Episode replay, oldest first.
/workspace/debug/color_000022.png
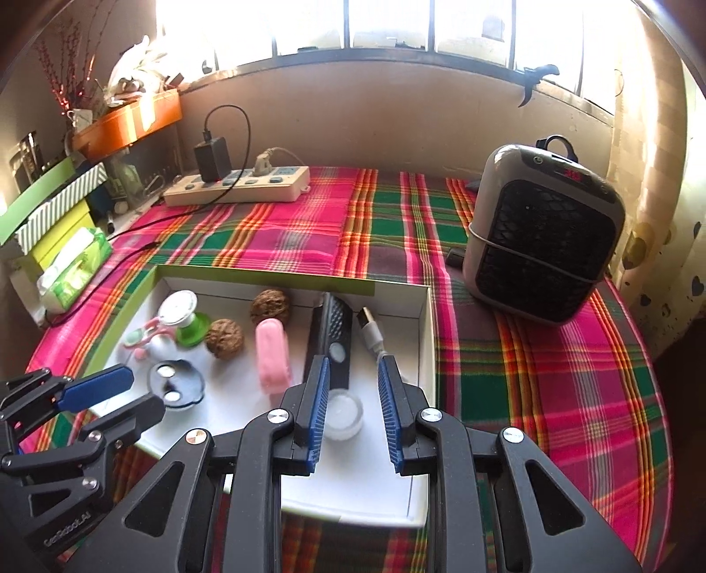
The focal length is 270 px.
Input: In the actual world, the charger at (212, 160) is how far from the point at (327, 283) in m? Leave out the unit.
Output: 0.308
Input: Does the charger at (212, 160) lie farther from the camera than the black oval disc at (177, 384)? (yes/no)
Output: Yes.
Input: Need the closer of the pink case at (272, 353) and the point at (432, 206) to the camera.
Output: pink case at (272, 353)
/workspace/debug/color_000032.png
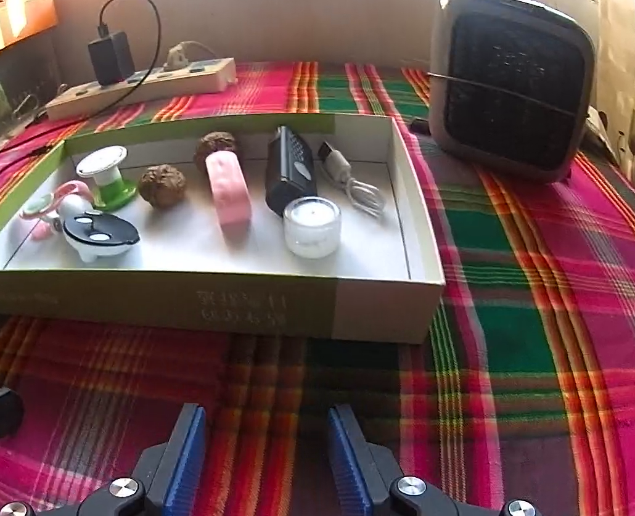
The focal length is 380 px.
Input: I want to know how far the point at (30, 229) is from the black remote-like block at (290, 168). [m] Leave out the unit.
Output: 0.178
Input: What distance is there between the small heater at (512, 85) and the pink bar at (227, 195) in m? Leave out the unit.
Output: 0.197
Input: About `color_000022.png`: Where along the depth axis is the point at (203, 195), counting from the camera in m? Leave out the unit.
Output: 0.352
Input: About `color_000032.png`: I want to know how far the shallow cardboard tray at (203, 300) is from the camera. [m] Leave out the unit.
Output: 0.133
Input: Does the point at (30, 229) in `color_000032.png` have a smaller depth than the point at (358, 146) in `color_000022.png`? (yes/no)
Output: Yes.
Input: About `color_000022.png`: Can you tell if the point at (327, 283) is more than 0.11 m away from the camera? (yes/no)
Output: Yes.
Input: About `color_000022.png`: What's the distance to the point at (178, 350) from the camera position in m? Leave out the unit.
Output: 0.183
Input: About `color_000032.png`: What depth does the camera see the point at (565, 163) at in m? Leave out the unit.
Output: 0.225
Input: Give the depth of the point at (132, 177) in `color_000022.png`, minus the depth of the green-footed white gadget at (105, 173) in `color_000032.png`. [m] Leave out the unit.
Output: 0.161
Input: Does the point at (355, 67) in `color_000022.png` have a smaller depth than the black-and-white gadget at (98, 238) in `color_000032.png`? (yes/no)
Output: No.
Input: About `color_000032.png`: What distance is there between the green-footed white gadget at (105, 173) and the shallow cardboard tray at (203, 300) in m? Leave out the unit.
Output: 0.130
